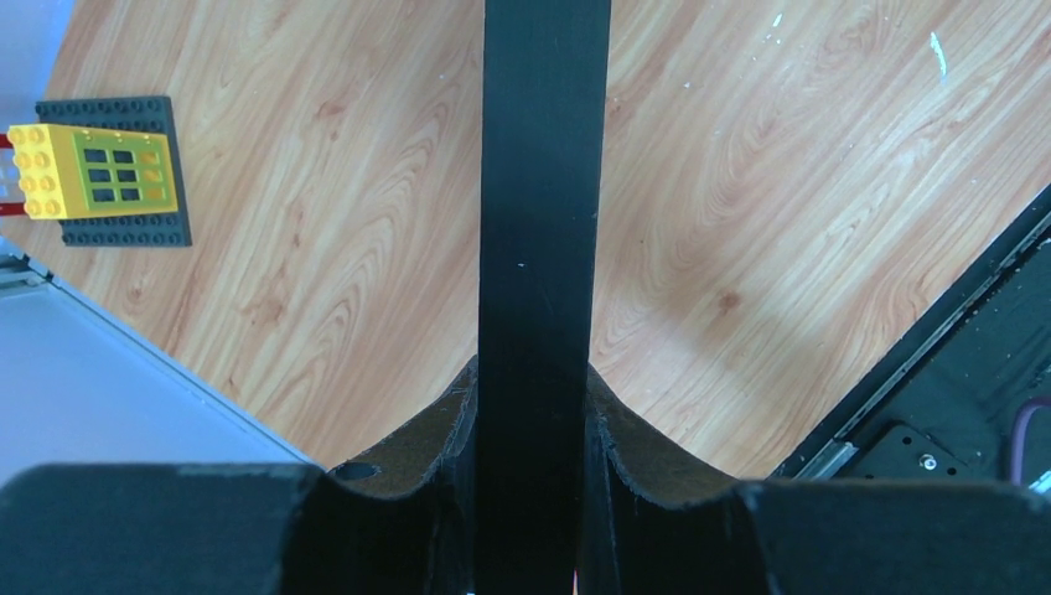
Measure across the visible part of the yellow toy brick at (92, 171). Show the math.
Real size: about 6.4 cm
Edges: (92, 129), (92, 217)
Size in pixels = 217 - 129 = 88 px
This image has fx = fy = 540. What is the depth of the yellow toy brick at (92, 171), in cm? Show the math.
Depth = focal length * real size / size in pixels = 540 * 6.4 / 88 = 39.3 cm
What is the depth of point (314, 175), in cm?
44.6
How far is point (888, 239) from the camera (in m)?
0.380
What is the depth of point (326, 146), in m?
0.439
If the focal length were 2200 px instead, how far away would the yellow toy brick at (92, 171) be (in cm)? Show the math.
Depth = focal length * real size / size in pixels = 2200 * 6.4 / 88 = 160.0 cm
